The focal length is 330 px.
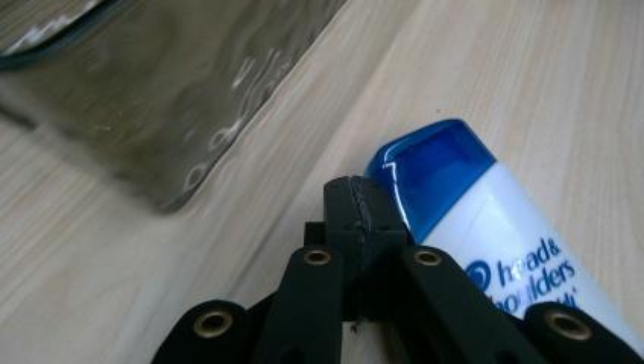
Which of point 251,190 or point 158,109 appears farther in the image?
point 251,190

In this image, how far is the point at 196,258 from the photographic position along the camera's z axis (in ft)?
0.38

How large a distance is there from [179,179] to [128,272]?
3.7cm

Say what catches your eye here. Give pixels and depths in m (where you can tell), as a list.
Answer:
- bottle (518, 251)
- bin (154, 99): 0.080 m

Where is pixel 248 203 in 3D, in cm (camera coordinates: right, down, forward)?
(-2.8, 0.8, 12.5)

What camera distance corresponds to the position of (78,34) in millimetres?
55

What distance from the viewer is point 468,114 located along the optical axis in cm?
15.2

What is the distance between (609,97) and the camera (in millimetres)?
164

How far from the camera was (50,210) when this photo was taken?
0.386 ft

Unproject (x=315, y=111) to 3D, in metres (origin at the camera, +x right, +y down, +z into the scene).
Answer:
(-0.003, -0.031, 0.145)

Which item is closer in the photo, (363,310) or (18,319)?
(363,310)

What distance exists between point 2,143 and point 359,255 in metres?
0.14

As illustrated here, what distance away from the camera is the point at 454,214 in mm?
108

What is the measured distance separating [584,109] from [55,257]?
0.762 feet

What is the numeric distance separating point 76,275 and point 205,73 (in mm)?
81

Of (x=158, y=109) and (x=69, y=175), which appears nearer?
(x=158, y=109)

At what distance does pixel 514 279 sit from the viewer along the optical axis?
96mm

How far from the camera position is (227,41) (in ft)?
0.31
